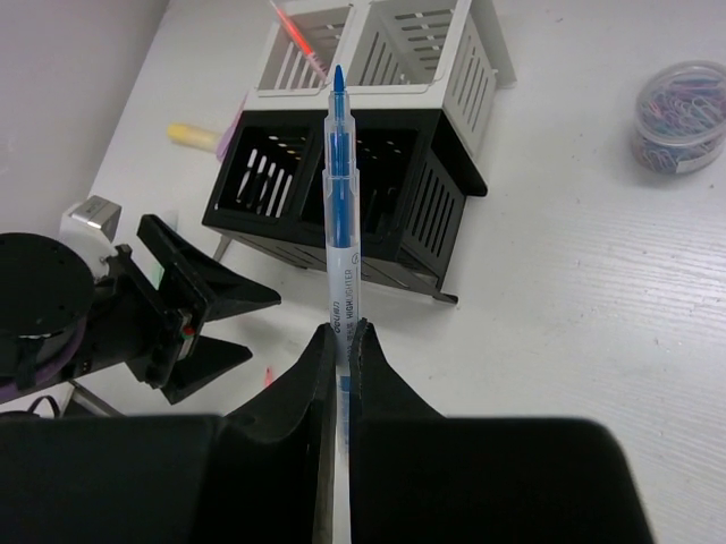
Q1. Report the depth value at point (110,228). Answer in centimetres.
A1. 37.0 centimetres.

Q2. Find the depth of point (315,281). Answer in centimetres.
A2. 46.3 centimetres.

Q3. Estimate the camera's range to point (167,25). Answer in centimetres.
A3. 74.6 centimetres.

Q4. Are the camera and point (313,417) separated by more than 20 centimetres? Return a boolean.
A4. False

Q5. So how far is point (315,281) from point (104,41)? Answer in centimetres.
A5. 60.9 centimetres.

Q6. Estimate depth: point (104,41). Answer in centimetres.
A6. 73.2 centimetres.

